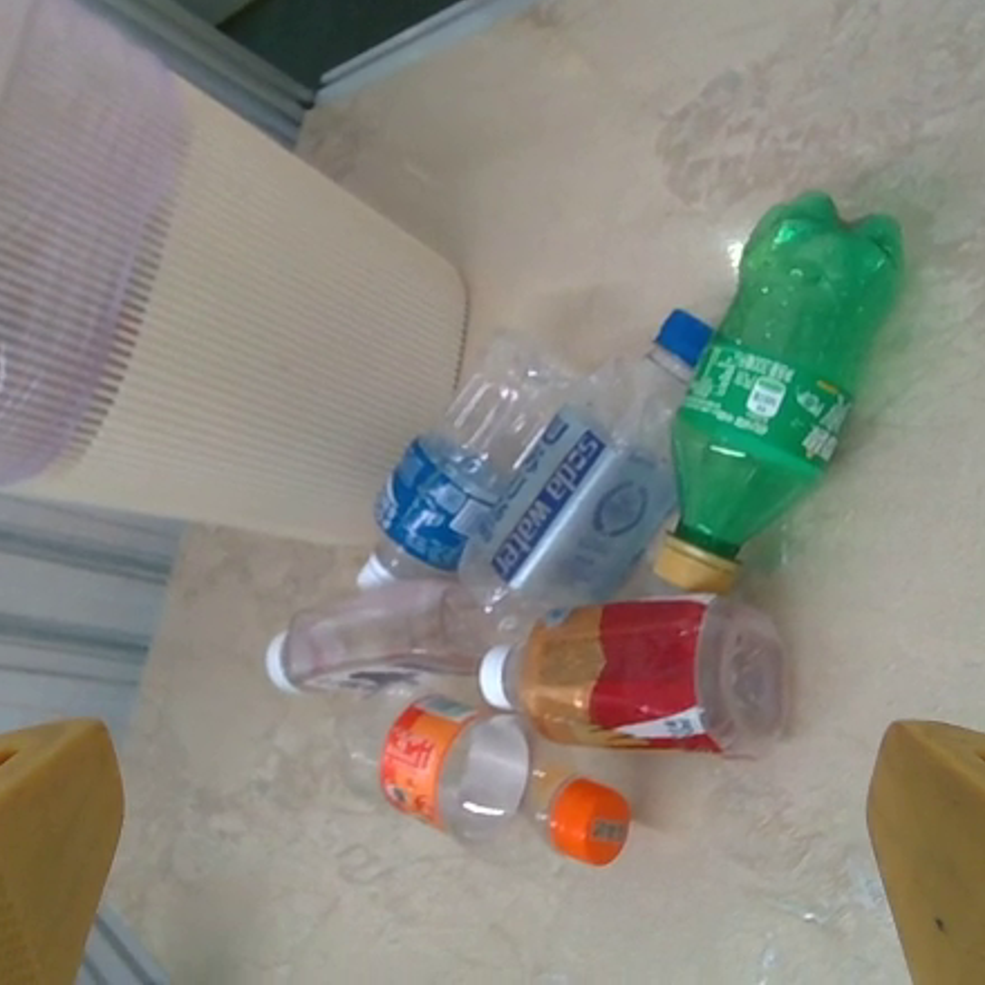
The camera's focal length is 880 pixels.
### For alignment with the green bottle near column 777, row 374, what lateral step should the arm take? Round it.
10 centimetres right, roughly.

### How far does the hand need to go straight ahead to be even with the green bottle near column 777, row 374? Round it.
That'd be 23 centimetres.

### Say how far the tool tip is from the blue-capped bottle near column 585, row 509. Round it.
approx 28 centimetres

